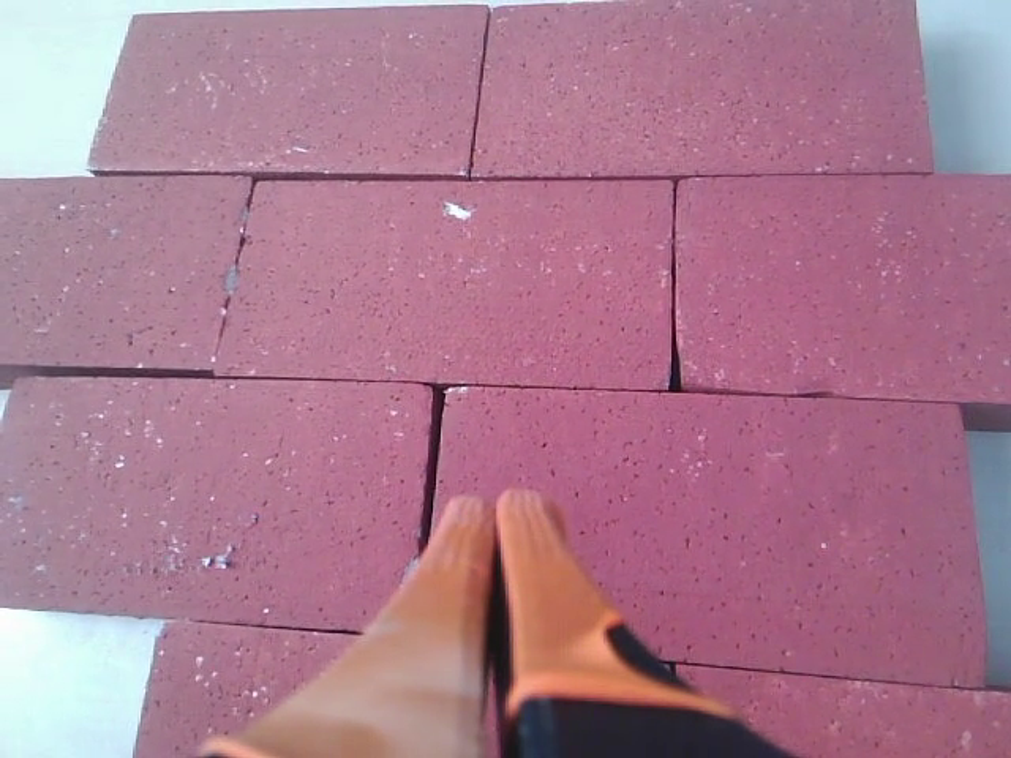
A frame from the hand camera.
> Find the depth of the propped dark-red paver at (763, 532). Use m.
approx. 0.348 m
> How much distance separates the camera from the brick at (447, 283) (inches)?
approx. 16.3 in
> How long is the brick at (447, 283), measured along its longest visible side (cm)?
approx. 23.3 cm
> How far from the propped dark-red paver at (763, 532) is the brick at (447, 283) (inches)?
approx. 7.8 in
